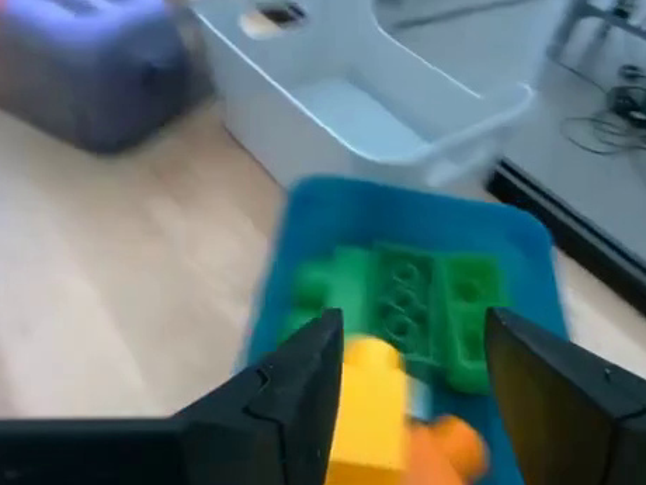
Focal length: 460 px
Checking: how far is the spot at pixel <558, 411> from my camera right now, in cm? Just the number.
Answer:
7
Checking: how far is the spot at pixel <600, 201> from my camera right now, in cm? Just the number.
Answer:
161
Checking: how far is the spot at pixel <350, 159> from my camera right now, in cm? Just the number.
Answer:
22
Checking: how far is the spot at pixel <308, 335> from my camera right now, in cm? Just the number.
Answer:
9
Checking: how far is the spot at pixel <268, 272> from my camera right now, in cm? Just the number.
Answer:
19
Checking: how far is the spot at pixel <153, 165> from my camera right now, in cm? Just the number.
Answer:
32
